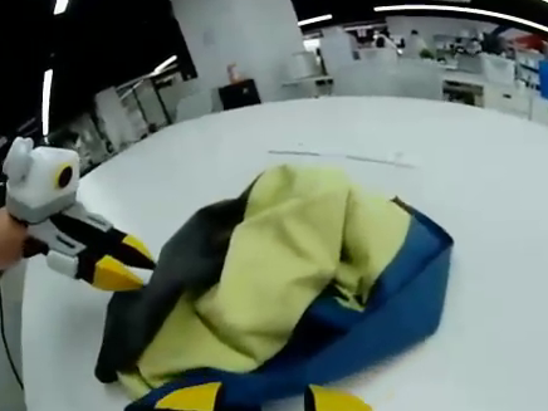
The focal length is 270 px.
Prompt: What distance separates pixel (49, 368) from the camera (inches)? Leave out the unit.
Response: 6.8

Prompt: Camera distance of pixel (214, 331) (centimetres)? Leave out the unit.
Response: 15.3

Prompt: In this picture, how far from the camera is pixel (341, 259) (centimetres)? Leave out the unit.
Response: 18.1

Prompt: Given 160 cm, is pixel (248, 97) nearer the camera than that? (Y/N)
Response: N

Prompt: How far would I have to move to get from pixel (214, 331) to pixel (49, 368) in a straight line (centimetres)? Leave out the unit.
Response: 23.2

